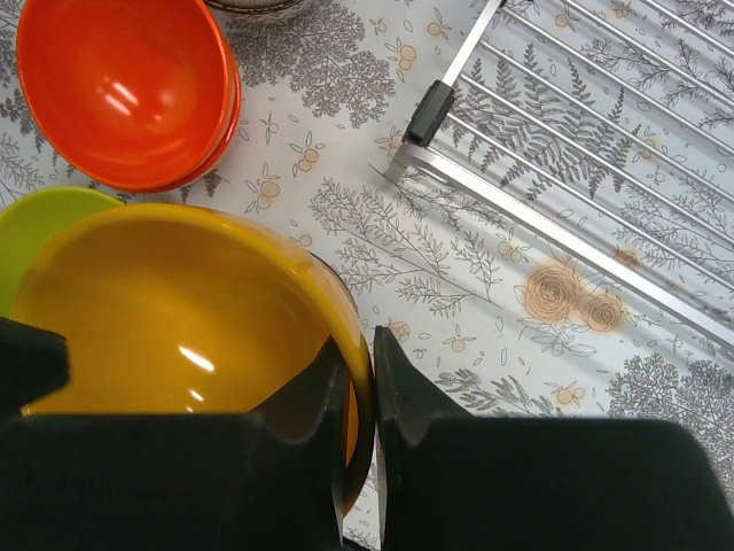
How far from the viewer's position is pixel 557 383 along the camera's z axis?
329mm

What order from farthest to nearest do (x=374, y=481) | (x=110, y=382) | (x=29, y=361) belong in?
(x=374, y=481) > (x=110, y=382) > (x=29, y=361)

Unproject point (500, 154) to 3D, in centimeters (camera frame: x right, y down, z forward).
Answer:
(9.3, -8.8, 31.3)

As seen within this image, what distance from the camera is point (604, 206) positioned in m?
0.32

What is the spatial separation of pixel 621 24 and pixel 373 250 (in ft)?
0.76

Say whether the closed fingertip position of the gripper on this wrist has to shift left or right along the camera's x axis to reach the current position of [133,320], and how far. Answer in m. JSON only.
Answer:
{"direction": "left", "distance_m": 0.079}

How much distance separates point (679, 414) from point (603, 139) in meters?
0.21

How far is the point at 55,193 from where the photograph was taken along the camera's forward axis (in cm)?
26.0

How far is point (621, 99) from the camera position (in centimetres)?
31.2

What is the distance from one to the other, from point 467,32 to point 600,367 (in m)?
0.26

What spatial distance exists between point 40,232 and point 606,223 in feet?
1.24

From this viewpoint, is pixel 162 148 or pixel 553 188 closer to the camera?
pixel 162 148

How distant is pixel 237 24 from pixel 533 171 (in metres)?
0.23

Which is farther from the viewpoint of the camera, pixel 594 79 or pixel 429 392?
pixel 594 79

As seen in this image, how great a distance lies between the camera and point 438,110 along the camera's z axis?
226mm

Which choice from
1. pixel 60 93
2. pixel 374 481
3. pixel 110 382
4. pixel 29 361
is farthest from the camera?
pixel 374 481

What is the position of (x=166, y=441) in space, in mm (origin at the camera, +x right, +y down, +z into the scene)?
(-15, 12, 33)

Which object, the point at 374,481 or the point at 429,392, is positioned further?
the point at 374,481

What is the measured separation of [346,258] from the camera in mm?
317

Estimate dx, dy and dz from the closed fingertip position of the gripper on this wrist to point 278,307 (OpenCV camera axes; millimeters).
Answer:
(-30, -10, 11)

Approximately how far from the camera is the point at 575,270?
32.2cm

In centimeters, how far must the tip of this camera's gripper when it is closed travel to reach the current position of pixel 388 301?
17.2

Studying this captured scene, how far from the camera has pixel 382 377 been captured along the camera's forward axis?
0.10 metres

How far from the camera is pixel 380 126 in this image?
309 mm

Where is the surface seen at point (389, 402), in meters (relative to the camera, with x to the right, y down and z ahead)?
(0.004, 0.023, 0.085)

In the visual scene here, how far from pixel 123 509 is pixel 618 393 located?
369mm

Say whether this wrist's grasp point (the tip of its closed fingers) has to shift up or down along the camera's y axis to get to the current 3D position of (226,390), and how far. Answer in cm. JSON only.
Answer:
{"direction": "down", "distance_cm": 2.2}
